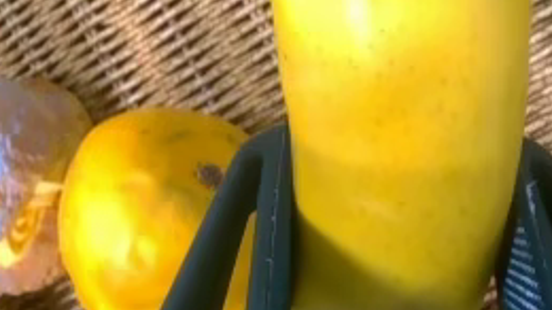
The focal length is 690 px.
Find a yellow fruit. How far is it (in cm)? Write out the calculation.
Position in the image: (151, 162)
Opposite edges: (80, 305), (177, 111)
Apparent size = √((177 − 80)² + (305 − 111)²) = 217 px
Actual size ≈ 6.5 cm
Distance = focal length × actual size ÷ apparent size = 690 × 6.5 ÷ 217 = 20.7 cm
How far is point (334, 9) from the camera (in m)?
0.086
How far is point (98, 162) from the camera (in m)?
0.191
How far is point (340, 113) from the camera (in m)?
0.093
